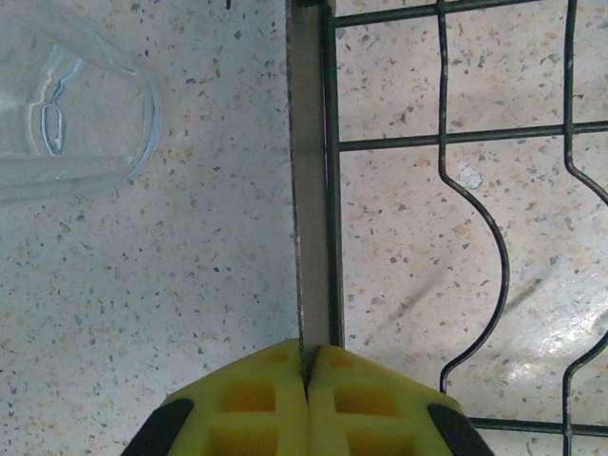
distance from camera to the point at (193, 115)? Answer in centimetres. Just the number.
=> 14.7
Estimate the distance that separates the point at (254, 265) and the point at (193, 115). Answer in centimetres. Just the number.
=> 6.5
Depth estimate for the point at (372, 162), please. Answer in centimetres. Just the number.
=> 13.7
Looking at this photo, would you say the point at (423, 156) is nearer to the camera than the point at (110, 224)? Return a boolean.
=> True
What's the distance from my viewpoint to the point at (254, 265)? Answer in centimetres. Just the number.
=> 14.9
